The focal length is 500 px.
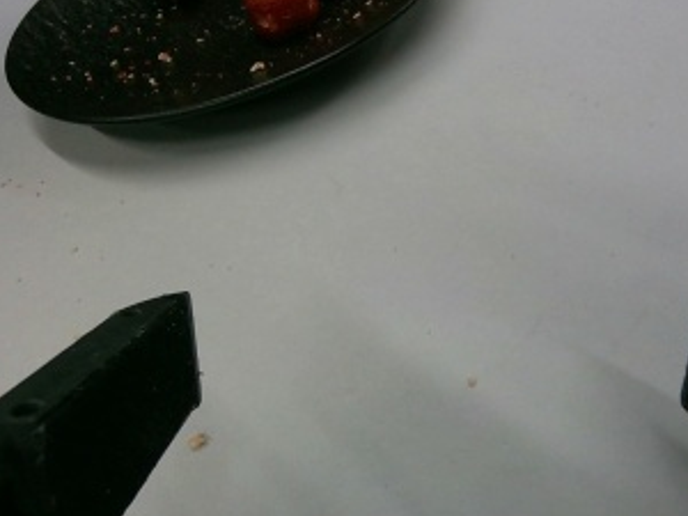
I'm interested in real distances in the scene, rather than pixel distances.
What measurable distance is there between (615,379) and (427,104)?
117mm

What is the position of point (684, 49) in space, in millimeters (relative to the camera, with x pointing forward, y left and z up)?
(166, -121, 75)

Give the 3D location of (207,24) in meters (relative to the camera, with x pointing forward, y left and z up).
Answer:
(0.239, 0.063, 0.109)

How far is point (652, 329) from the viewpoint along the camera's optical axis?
0.112 meters

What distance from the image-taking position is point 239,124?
7.98 inches

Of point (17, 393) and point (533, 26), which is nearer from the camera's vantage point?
point (17, 393)

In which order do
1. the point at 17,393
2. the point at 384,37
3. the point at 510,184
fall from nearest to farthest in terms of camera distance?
1. the point at 17,393
2. the point at 510,184
3. the point at 384,37

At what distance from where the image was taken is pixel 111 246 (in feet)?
0.584

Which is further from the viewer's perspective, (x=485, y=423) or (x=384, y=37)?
(x=384, y=37)

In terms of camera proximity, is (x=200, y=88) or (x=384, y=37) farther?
(x=384, y=37)

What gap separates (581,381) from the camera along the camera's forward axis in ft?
0.359

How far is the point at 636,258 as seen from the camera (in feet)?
0.406

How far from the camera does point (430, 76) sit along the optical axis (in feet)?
0.628

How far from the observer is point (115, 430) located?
0.222 ft

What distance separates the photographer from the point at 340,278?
5.70 inches

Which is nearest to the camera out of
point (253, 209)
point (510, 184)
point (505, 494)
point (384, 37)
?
point (505, 494)

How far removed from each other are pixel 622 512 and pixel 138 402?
91mm

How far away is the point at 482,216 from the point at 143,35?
192 millimetres

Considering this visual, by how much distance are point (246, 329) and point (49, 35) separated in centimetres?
19.8

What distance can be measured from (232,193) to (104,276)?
0.049 metres

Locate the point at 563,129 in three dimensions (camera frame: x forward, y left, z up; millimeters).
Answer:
(157, -72, 42)

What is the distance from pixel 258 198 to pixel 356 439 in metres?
0.091

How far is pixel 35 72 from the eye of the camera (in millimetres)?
227
